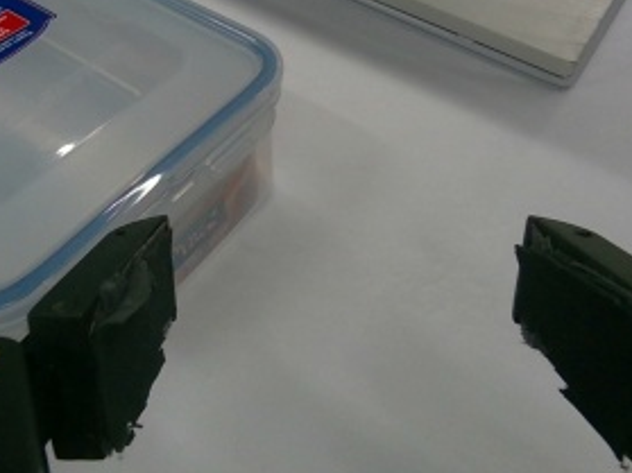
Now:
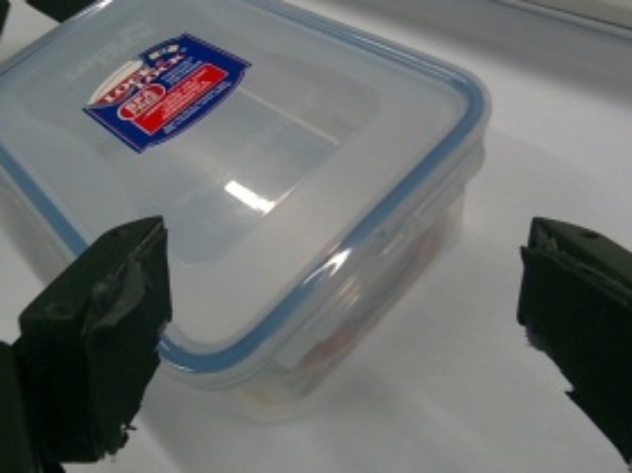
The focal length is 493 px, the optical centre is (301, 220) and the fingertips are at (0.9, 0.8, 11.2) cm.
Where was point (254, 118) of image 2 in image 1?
[55, 67]
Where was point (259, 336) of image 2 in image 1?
[42, 274]
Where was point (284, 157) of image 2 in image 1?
[83, 106]
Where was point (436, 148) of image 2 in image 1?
[230, 103]
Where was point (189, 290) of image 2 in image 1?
out of view
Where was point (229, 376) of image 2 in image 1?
[9, 314]
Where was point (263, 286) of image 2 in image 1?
[52, 227]
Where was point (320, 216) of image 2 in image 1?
[114, 162]
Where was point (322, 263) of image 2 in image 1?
[111, 205]
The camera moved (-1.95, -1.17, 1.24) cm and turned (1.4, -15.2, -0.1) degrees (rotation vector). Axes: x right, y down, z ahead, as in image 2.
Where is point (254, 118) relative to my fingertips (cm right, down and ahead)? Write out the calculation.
Same point in image 1: (55, 67)
Lens distortion: small
Without the rotation = (55, 67) rotated by (-1.4, 15.2, 0.1) degrees = (204, 93)
Shift in x = 204 - 254 = -50 px
Pixels from centre = 204 - 301 = -97 px
Depth = (focal length · move right - pixels from centre · move ahead) / shift = (493 · (-1.95) - (-97) · 1.24) / (-50) = (-961.35 - (-120.28)) / (-50) = -841.07 / (-50) = 16.8 cm
Right of the camera = (x - centre x) · depth / focal length = (254 - 301) · 16.8 / 493 = -1.6 cm
Down from the camera = (y - centre y) · depth / focal length = (118 - 220) · 16.8 / 493 = -3.5 cm
From the fingertips = (right, down, depth) - fingertips = (-1.6, -3.5, 16.8) - (0.9, 0.8, 11.2) = (-2.5, -4.3, 5.6) cm
Is that point where the fingertips would close? no
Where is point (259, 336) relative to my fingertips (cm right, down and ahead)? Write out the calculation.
Same point in image 1: (42, 274)
Lens distortion: small
Without the rotation = (42, 274) rotated by (-1.4, 15.2, 0.1) degrees = (191, 280)
Shift in x = 191 - 259 = -68 px
Pixels from centre = 191 - 301 = -110 px
Depth = (focal length · move right - pixels from centre · move ahead) / shift = (493 · (-1.95) - (-110) · 1.24) / (-68) = (-961.35 - (-136.4)) / (-68) = -824.95 / (-68) = 12.1 cm
Right of the camera = (x - centre x) · depth / focal length = (259 - 301) · 12.1 / 493 = -1.0 cm
Down from the camera = (y - centre y) · depth / focal length = (336 - 220) · 12.1 / 493 = 2.8 cm
From the fingertips = (right, down, depth) - fingertips = (-1.0, 2.8, 12.1) - (0.9, 0.8, 11.2) = (-1.9, 2.0, 0.9) cm
Is that point where the fingertips would close? no
